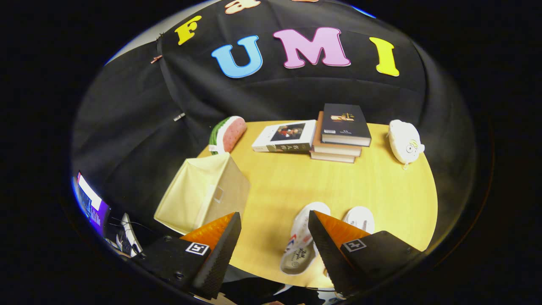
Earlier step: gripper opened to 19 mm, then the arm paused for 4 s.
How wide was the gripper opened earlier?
The gripper was opened to 19 mm.
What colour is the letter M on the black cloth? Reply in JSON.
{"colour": "pink"}
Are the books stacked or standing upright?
The books are lying flat, with some stacked on top of each other.
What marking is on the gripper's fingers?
Black-and-white square tags
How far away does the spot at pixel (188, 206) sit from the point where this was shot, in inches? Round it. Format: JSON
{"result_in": 16}
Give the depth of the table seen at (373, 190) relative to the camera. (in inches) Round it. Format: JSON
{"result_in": 13}
